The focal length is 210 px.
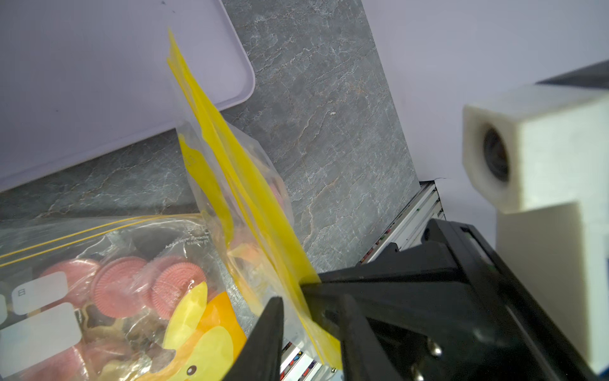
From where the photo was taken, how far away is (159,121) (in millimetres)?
220

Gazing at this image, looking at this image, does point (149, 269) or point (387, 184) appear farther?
point (387, 184)

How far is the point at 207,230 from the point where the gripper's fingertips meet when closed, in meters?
0.18

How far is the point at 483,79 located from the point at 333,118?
0.28 meters

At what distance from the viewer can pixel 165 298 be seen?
183mm

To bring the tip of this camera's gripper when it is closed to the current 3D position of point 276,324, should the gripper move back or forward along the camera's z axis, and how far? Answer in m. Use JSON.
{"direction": "back", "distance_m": 0.017}

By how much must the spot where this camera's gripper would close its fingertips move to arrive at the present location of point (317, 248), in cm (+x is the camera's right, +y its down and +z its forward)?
(1.6, 3.6, 23.4)

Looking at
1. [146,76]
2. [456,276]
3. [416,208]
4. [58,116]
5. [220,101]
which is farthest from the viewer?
[416,208]

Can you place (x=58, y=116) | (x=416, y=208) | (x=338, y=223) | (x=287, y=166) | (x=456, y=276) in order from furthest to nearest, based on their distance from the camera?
(x=416, y=208) > (x=338, y=223) > (x=287, y=166) > (x=58, y=116) > (x=456, y=276)

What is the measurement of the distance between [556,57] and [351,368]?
0.50 m

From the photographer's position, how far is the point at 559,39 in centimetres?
30.9

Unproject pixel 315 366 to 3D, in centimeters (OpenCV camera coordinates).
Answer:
(1.2, 25.0, 32.0)

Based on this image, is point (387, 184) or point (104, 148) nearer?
point (104, 148)

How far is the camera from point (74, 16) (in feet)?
0.62

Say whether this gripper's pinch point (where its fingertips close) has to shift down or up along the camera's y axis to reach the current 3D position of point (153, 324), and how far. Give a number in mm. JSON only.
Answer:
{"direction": "down", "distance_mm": 56}

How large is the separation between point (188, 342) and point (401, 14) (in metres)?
0.58

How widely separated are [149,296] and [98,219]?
82 mm

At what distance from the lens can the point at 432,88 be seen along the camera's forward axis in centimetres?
43.7

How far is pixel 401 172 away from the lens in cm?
46.5

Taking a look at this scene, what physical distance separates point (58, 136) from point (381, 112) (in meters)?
0.46

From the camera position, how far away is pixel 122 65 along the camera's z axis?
0.20 metres

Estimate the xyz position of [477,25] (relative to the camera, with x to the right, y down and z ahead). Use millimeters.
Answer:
(286, -254, 358)

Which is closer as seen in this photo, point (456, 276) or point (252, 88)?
point (456, 276)

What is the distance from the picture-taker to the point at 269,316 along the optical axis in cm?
7.9

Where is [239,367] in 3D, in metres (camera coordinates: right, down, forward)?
(-0.019, 0.047, 0.060)

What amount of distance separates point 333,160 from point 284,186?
0.340ft

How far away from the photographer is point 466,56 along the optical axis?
38.4 cm
